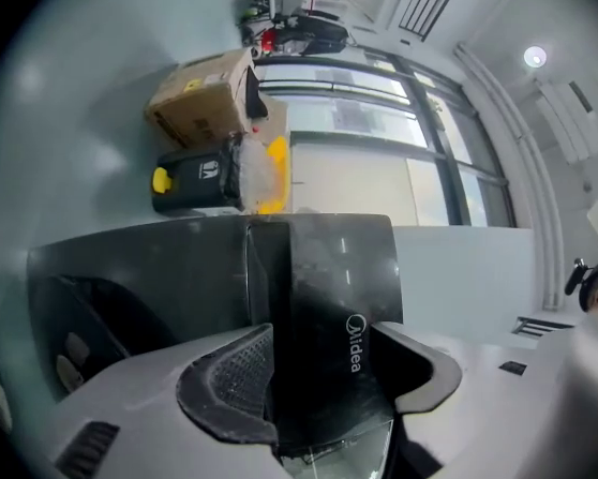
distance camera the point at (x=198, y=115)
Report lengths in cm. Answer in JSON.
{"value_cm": 62.6}
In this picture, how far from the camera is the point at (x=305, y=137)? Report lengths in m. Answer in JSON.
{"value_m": 1.425}
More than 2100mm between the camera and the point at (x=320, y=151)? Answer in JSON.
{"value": false}
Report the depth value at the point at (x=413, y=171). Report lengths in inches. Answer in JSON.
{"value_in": 58.2}
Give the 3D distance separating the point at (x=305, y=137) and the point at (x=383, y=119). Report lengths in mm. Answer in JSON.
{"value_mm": 1020}
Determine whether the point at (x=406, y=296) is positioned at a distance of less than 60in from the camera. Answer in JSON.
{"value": true}
